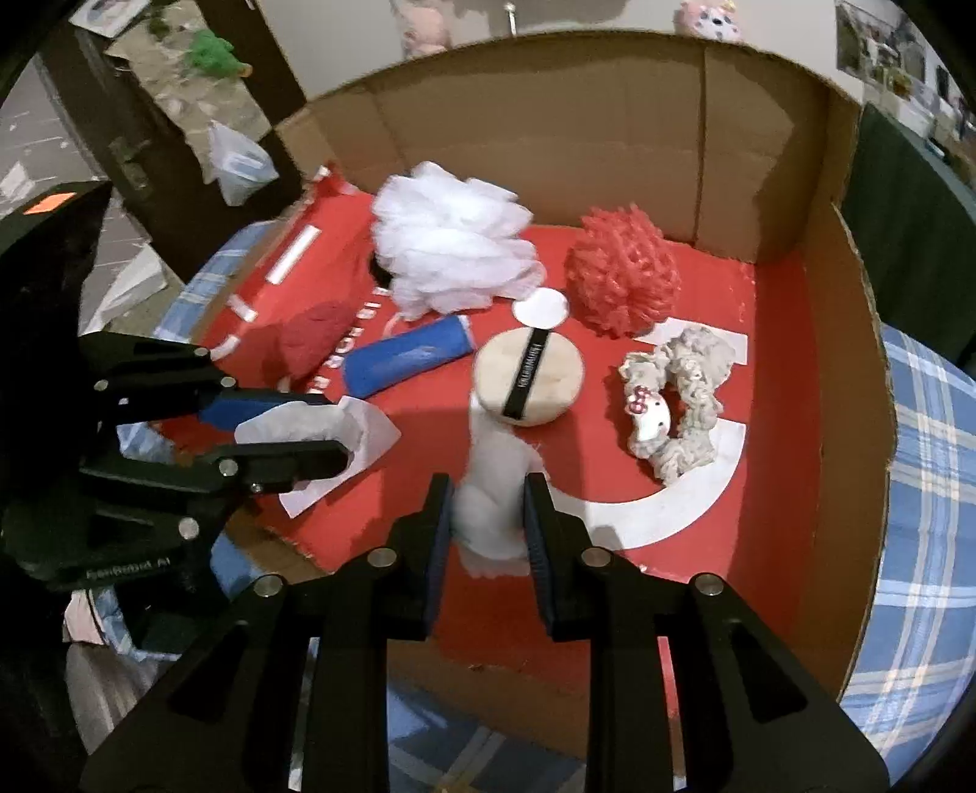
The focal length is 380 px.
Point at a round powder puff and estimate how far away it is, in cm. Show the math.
Pixel: (557, 383)
Edge pixels: (474, 367), (580, 387)
Apparent span = √((580 − 474)² + (387 − 367)²) = 108 px
Physical span ≈ 5.2 cm
Distance = focal length × physical span / apparent span = 380 × 5.2 / 108 = 18.3 cm
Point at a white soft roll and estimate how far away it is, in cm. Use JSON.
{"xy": [486, 510], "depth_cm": 11.0}
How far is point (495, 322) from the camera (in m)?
0.21
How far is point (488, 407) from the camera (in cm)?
17.4
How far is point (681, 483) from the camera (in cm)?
14.4
